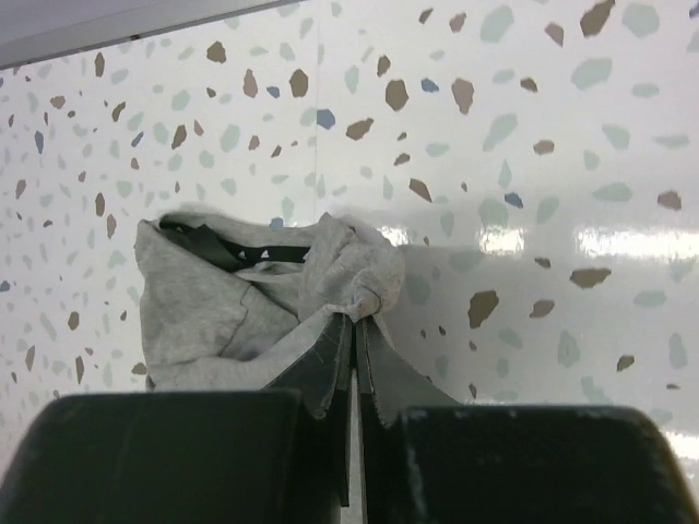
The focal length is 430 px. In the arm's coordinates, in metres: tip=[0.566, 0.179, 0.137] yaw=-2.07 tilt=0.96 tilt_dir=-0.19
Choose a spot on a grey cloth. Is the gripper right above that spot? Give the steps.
Grey cloth: pixel (220, 330)
Spot straight below the gripper: (435, 301)
Error right in the picture ≈ -0.144 m
Error up in the picture ≈ -0.023 m
Picture right, in the arm's axes = (cos(yaw), sin(yaw)) = (cos(-2.07), sin(-2.07)) = (-0.479, -0.878)
Picture up, in the arm's axes = (-sin(yaw), cos(yaw)) = (0.878, -0.479)
Move = error right · picture right + error up · picture up = -0.144 · (-0.479, -0.878) + (-0.023) · (0.878, -0.479) = (0.049, 0.137) m
Target = tip + move = (0.566, 0.179) + (0.049, 0.137) = (0.615, 0.316) m
Length of the move = √(0.049² + 0.137²) = 0.145 m
Lined up (within 0.02 m)? 0.145 ≥ 0.02, so no
